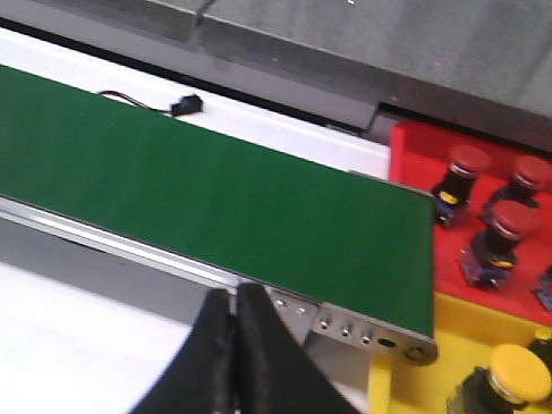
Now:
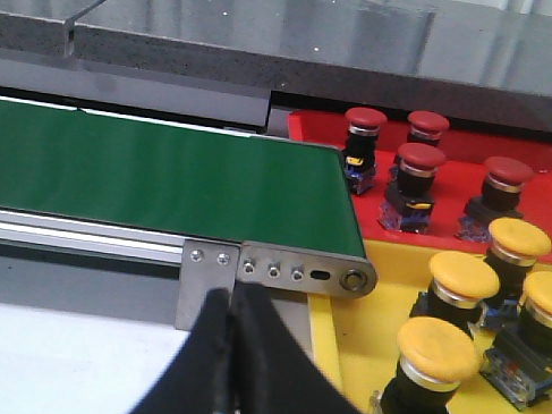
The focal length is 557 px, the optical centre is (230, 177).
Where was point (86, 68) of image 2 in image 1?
[207, 53]
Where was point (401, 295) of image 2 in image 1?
[463, 349]
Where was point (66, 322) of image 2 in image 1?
[166, 327]
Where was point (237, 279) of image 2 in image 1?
[311, 330]
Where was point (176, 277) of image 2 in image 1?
hidden
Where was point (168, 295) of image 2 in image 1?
hidden
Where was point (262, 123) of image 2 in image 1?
[365, 126]
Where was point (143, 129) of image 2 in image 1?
[251, 153]
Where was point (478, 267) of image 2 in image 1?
[534, 368]
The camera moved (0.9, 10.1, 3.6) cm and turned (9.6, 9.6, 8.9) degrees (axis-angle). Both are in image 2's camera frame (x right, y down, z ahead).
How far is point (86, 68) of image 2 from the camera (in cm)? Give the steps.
Match in image 1: (207, 53)
Lens distortion: small
Corrected for the turn = (207, 53) rotated by (-9.6, -9.6, -8.9) degrees = (102, 159)
Disparity in y = 159 − 68 = 91 px
Pixels from centre = 159 − 177 = -18 px
Depth = (focal length × move down − pixels from centre × move ahead) / disparity = (557 × 10.1 − (-18) × 3.6) / 91 = (5625.7 − (-64.8)) / 91 = 5690.5 / 91 = 62.5 cm
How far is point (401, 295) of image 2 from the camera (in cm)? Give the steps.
Match in image 1: (463, 349)
Lens distortion: small
Corrected for the turn = (463, 349) rotated by (-9.6, -9.6, -8.9) degrees = (401, 411)
Disparity in y = 411 − 295 = 116 px
Pixels from centre = 411 − 177 = 234 px
Depth = (focal length × move down − pixels from centre × move ahead) / disparity = (557 × 10.1 − 234 × 3.6) / 116 = (5625.7 − 842.4) / 116 = 4783.3 / 116 = 41.2 cm
